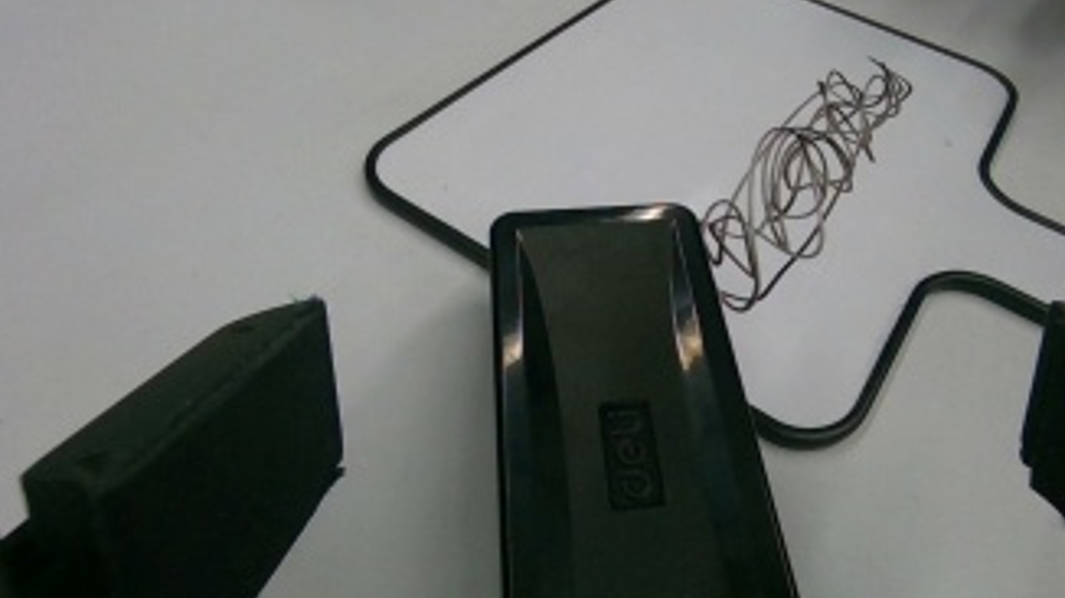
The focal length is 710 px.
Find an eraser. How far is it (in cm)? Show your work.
Pixel: (628, 439)
Endpoints: (502, 445), (753, 436)
Apparent size = √((753 - 502)² + (445 - 436)²) = 251 px
Real size ≈ 4.8 cm
Distance from the camera = focal length · real size / apparent size = 710 · 4.8 / 251 = 13.6 cm
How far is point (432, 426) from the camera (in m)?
0.17
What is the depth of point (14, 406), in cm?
16.0
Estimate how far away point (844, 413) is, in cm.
17.7
